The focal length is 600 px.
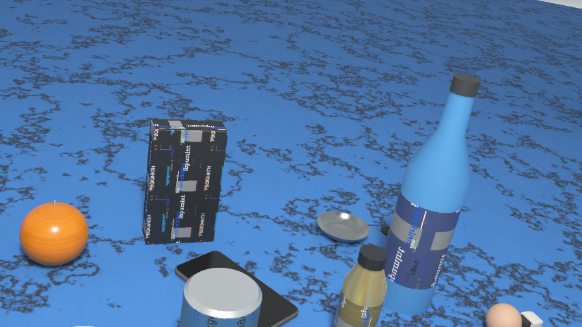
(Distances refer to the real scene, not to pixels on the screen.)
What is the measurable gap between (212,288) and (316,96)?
99.2cm

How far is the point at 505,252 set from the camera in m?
0.943

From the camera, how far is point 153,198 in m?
0.769

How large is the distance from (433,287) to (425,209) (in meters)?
0.119

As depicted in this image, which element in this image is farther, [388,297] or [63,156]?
[63,156]

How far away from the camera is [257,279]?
2.478 ft

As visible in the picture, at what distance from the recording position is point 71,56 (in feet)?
4.786

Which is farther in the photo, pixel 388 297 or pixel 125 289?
pixel 388 297

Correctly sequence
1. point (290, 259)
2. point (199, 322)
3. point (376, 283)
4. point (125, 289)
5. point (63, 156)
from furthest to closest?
point (63, 156)
point (290, 259)
point (125, 289)
point (376, 283)
point (199, 322)

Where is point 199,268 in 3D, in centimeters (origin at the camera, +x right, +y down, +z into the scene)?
(-11.5, 13.3, 75.5)

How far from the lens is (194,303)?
21.21 inches

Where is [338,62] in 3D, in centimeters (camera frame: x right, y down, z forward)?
(14.7, -31.1, 184.4)

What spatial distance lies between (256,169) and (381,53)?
44.40 inches

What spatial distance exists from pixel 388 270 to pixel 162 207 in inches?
11.86

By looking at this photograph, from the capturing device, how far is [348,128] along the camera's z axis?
1.328 meters

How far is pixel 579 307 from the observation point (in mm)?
834

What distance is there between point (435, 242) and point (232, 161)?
0.467 meters

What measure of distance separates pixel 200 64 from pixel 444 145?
1022 millimetres

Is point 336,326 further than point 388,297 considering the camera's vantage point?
No

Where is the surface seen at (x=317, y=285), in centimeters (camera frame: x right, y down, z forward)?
(3.4, 15.8, 78.0)

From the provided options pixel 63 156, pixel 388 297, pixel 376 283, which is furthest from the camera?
pixel 63 156

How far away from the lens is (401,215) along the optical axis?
71.9 centimetres

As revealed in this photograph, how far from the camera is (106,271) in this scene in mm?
732
